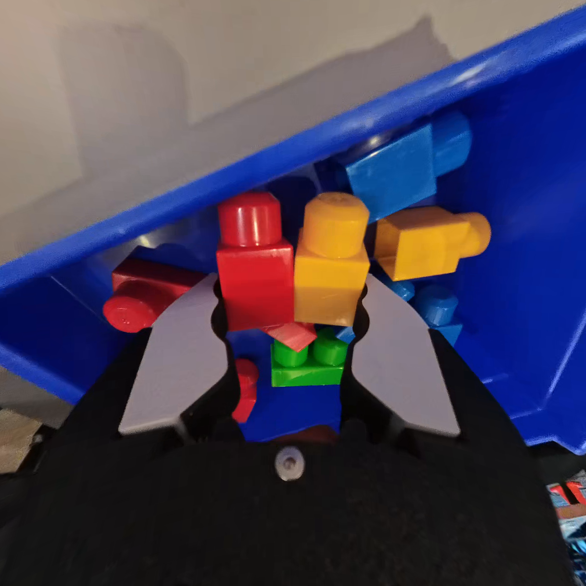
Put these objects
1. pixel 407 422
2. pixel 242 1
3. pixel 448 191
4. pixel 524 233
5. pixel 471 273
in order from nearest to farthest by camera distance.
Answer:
pixel 407 422 → pixel 242 1 → pixel 524 233 → pixel 448 191 → pixel 471 273

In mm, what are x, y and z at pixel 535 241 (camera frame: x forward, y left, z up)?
(122, -120, 25)

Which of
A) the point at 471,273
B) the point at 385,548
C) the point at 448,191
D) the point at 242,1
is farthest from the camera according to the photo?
the point at 471,273

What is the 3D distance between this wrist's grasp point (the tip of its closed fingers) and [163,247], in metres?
0.084

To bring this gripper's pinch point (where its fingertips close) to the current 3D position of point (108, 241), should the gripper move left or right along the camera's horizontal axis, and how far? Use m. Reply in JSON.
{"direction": "left", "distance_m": 0.037}

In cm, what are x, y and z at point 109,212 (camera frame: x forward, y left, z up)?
(14.2, 10.6, 4.7)

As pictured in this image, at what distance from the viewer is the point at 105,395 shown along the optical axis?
0.065 m

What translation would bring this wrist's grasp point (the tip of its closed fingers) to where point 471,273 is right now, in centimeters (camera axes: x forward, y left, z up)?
(3.1, -12.7, 0.4)

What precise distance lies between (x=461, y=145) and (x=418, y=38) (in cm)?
5.3

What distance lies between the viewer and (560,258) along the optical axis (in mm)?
114

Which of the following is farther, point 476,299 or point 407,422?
point 476,299

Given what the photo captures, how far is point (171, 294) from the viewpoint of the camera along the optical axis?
149 mm

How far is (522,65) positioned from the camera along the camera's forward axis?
0.129 feet

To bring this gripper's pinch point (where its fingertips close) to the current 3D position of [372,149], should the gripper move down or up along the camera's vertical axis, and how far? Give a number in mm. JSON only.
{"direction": "up", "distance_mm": 54}

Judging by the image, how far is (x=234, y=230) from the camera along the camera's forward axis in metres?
0.092

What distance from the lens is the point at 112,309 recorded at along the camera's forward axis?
0.133 meters

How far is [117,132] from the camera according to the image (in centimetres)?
12.1

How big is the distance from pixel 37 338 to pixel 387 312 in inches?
7.56

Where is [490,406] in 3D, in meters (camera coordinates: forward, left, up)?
(0.064, -0.051, -0.029)

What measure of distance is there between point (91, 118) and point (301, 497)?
0.171 meters

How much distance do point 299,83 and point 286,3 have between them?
26 mm

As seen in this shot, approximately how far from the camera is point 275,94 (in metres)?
0.118

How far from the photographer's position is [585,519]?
2.838ft

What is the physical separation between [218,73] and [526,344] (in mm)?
228

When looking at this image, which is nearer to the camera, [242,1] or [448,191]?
[242,1]

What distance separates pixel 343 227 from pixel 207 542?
0.298ft
